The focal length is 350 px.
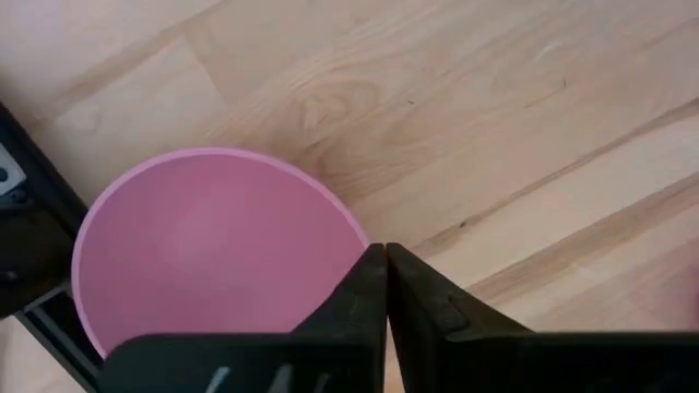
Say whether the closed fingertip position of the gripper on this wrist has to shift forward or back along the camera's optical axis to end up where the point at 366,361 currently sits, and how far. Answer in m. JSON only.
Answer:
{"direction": "back", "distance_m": 0.073}

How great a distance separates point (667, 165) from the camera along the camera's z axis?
0.759 feet

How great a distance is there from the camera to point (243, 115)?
216 mm

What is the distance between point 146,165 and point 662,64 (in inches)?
11.61

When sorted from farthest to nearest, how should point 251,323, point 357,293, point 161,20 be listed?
point 251,323, point 161,20, point 357,293

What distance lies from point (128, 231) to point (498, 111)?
0.729 feet

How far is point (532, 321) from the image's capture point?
0.259 metres

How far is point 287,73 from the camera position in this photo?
21.0cm

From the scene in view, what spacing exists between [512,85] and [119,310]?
0.849 ft

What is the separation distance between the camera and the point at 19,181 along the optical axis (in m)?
0.200

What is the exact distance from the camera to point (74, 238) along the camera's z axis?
0.695 feet

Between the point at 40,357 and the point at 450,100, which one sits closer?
the point at 450,100

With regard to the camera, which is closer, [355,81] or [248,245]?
[355,81]

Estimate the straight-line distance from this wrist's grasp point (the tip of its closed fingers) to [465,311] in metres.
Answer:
0.048

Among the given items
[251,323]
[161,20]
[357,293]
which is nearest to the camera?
[357,293]

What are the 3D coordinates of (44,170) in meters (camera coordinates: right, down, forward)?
(-0.184, -0.017, 0.208)

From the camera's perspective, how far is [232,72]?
0.209 metres

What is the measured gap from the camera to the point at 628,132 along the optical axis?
22.5cm

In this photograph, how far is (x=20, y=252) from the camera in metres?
0.179

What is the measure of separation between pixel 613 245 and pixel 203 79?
0.961ft

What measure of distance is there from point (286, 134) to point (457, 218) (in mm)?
124

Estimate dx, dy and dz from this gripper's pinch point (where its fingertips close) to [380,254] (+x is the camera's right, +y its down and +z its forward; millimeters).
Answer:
(-3, -5, -17)

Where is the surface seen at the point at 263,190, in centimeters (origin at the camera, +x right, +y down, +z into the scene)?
(-5.2, -0.6, 21.0)

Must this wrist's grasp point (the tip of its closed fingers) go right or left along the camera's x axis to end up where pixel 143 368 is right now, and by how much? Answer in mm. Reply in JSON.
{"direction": "left", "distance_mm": 30}

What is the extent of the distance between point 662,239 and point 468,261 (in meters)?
0.138

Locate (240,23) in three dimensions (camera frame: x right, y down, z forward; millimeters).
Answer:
(-64, -102, 202)

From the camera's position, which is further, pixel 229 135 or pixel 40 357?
pixel 40 357
